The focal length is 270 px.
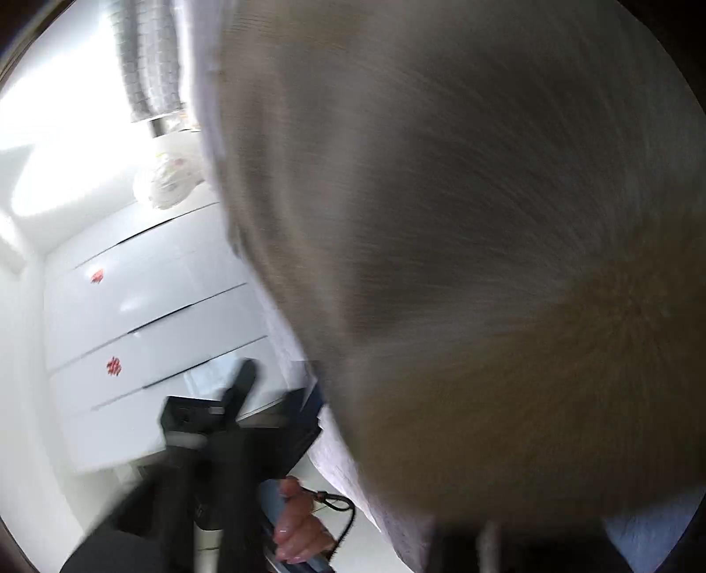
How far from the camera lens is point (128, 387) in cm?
116.2

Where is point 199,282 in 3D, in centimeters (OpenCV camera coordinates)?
(-92.1, -10.2, 148.6)

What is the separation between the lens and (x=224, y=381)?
4.489ft

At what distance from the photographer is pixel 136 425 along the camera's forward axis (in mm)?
1112

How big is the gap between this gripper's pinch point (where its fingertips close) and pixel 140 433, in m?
1.758

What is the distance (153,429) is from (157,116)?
183.7 centimetres

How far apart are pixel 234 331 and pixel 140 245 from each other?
951 millimetres

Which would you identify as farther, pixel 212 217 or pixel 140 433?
pixel 212 217

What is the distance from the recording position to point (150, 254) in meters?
1.435

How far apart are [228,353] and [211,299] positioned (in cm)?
34.5

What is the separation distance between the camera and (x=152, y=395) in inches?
47.42

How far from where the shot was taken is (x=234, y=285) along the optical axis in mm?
1537

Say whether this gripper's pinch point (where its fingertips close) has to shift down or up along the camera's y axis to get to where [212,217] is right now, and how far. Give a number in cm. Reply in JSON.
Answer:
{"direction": "up", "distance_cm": 58.8}

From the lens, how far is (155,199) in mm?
1345

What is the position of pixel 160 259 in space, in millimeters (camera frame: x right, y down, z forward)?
(-1234, -261, 1449)

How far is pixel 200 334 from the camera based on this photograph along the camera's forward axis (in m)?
1.404

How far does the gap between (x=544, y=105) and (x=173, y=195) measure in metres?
1.940

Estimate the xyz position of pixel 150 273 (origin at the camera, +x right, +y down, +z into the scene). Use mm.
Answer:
(-1286, -164, 1405)

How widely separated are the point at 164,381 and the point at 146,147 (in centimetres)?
151.8

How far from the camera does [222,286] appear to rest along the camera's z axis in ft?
4.967

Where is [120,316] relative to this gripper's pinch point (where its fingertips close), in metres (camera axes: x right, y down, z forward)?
(-1.454, 0.074, 1.135)

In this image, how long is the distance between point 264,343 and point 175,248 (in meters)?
0.872
